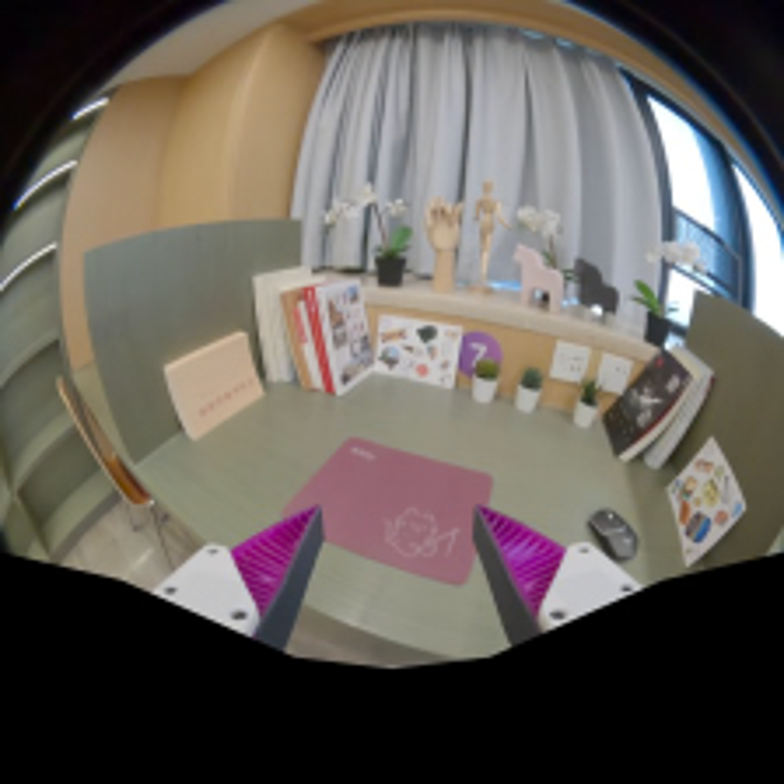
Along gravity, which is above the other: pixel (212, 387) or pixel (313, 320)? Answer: pixel (313, 320)
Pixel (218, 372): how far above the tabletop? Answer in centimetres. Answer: 9.2
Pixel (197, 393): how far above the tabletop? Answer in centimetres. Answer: 7.4
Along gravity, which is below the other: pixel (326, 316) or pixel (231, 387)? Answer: pixel (231, 387)
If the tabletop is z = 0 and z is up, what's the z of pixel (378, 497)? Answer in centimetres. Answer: 0.0
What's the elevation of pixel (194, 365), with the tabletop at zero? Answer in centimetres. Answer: 12.4
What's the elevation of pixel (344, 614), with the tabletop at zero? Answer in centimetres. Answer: 0.0
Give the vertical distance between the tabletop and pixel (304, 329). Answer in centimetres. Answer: 14.6
